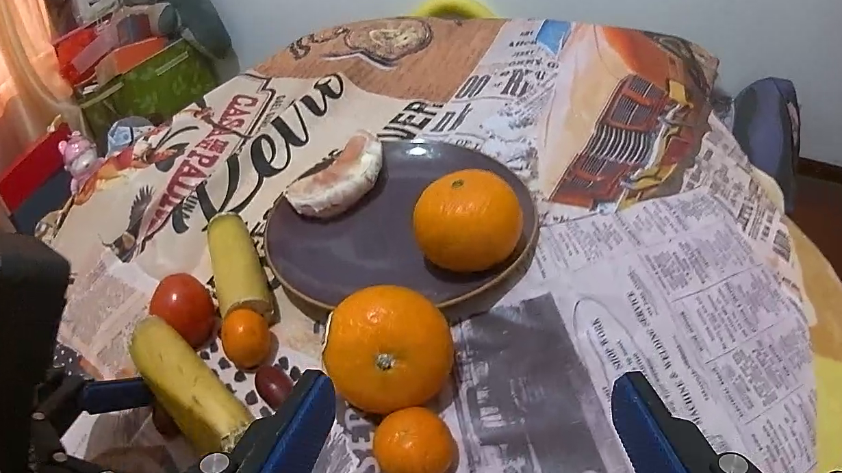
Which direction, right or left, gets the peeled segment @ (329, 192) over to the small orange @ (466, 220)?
Right.
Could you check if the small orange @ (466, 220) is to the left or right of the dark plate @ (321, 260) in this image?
Right.
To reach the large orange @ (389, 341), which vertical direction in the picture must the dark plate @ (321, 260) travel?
Down.
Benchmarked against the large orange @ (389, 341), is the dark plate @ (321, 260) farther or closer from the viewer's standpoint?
Farther.
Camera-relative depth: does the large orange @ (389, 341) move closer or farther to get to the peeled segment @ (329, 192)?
Farther.
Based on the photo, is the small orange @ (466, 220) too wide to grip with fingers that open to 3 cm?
Yep.
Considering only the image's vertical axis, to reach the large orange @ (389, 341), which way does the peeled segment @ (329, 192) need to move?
Down.
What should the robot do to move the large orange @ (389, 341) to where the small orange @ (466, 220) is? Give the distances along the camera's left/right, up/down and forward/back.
Right 3.3 cm; up 5.9 cm; forward 5.3 cm.
